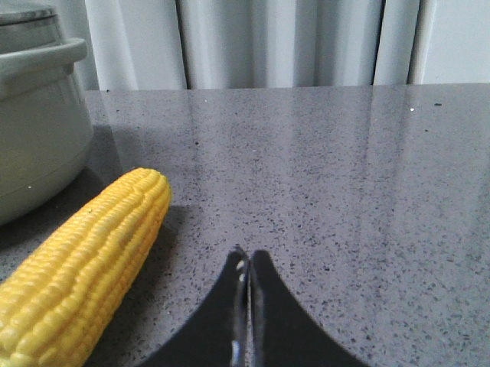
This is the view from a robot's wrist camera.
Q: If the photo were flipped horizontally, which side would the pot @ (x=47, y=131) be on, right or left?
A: right
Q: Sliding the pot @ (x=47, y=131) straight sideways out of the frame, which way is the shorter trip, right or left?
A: left
